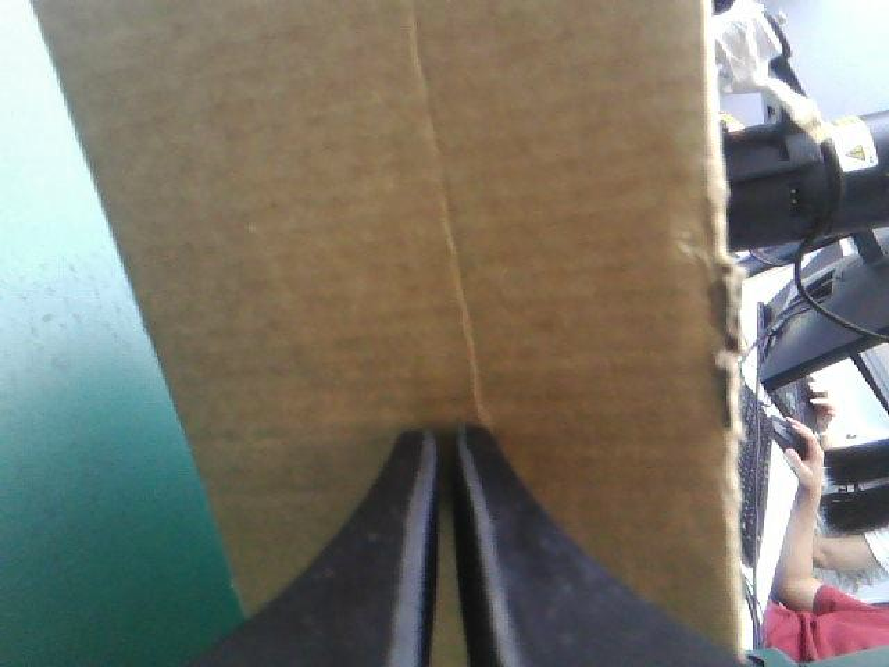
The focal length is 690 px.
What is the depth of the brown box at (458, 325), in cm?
11.9
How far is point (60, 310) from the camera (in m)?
0.36
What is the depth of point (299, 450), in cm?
12.8
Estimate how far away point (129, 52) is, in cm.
11.0
